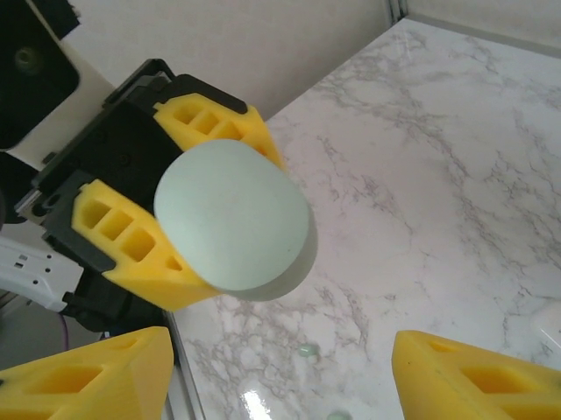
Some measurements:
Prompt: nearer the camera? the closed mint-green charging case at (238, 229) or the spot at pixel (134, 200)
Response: The closed mint-green charging case at (238, 229), by the look of it.

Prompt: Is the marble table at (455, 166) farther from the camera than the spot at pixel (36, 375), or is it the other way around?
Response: The marble table at (455, 166), it's more distant.

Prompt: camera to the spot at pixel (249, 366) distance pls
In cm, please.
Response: I'd say 44.3 cm.

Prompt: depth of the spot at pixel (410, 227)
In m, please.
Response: Maybe 0.458 m.

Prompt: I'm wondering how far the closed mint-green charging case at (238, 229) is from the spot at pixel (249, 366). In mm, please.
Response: Just about 397 mm.

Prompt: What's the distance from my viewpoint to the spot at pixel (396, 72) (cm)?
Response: It's about 65.1 cm away.

